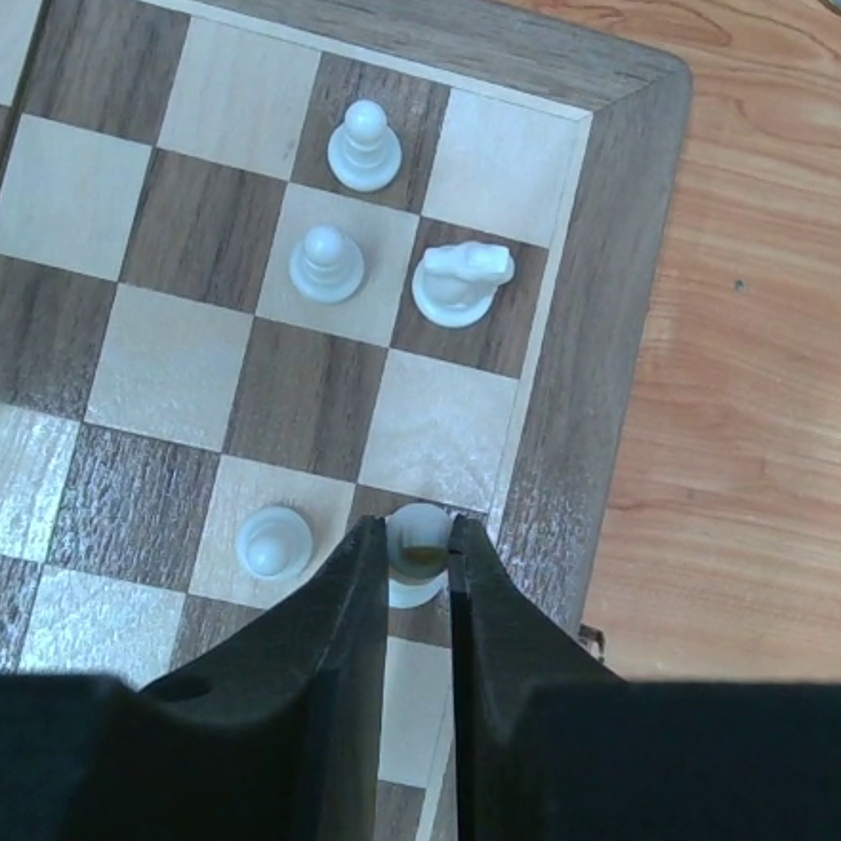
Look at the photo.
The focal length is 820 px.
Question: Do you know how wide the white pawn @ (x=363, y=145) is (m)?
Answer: 0.016

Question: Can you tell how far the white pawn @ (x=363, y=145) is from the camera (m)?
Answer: 0.176

